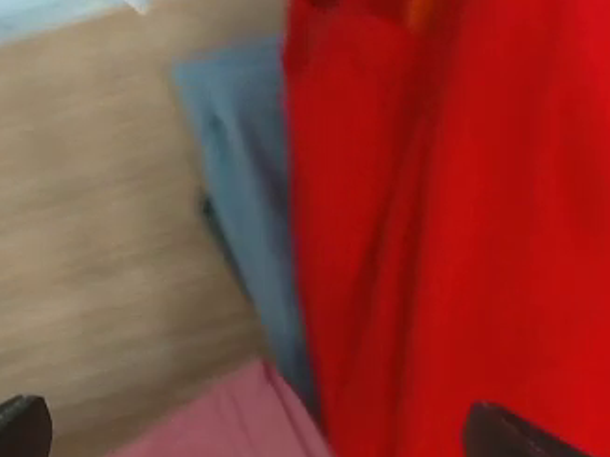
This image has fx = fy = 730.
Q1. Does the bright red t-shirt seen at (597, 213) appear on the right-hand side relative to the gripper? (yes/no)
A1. Yes.

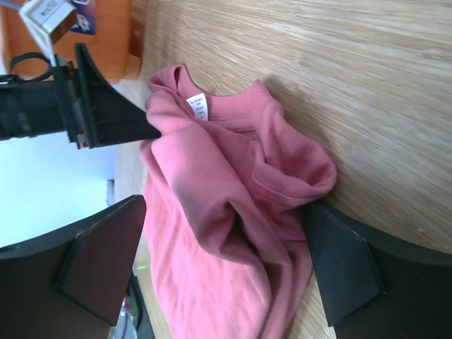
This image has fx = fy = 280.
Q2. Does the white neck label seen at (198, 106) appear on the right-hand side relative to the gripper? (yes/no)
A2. No.

